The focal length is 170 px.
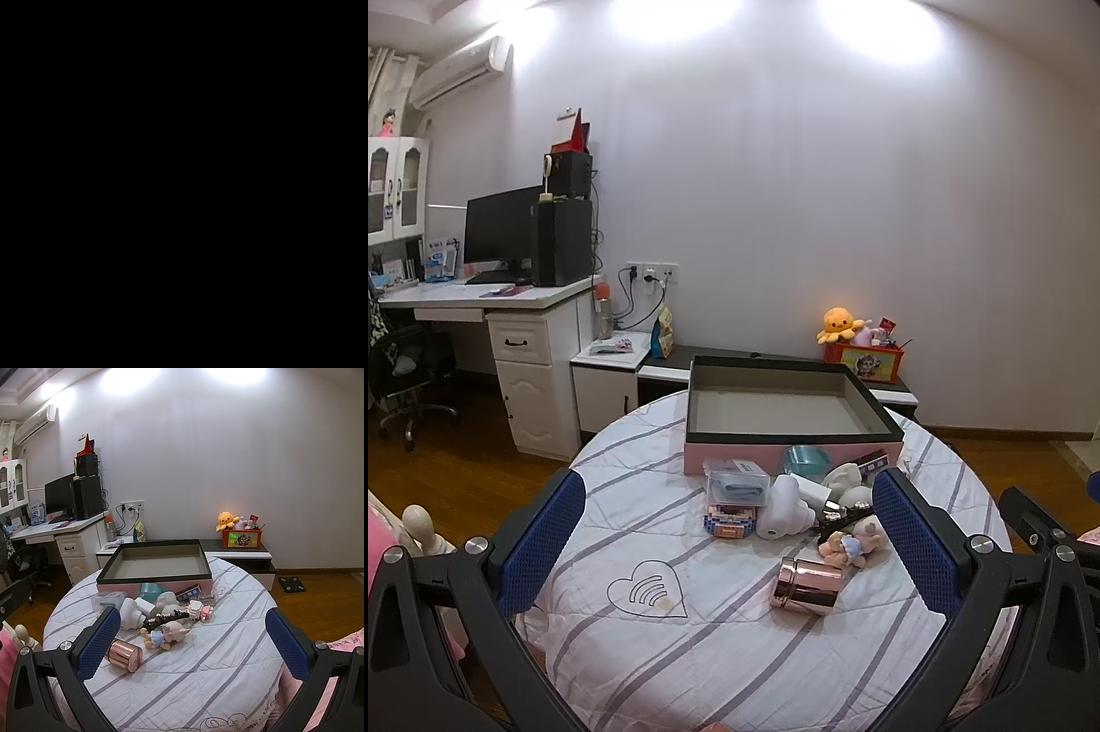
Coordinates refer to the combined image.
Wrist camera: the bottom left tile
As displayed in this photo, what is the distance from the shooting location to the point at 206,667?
0.734ft

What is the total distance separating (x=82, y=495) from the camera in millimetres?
1243

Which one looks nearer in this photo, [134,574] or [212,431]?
[134,574]

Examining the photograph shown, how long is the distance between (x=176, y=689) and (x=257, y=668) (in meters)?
0.132

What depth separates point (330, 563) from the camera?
1.553 m

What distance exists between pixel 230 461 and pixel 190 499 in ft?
1.664

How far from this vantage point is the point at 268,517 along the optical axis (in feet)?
4.867

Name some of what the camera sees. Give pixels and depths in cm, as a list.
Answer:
- black hair clip (166, 617): 29.7 cm
- rose-gold cylinder (125, 655): 21.6 cm
- orange plush toy (225, 521): 137.9 cm
- pink brick toy (203, 611): 32.5 cm
- striped cloth (223, 670): 21.6 cm
- pig figurine (167, 635): 26.6 cm

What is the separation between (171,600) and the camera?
0.332 meters

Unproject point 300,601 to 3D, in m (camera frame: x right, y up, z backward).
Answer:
(1.073, -0.459, -1.253)

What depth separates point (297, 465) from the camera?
124.2 cm

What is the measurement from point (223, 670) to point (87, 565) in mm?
1345

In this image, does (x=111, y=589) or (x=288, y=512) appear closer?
(x=111, y=589)

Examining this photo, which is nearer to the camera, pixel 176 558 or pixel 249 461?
pixel 176 558

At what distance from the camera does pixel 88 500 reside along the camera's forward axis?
130.2cm

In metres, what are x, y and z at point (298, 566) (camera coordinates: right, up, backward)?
(1.311, -0.169, -1.630)

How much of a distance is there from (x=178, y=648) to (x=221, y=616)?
4.53 inches

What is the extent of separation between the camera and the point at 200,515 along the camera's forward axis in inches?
61.40
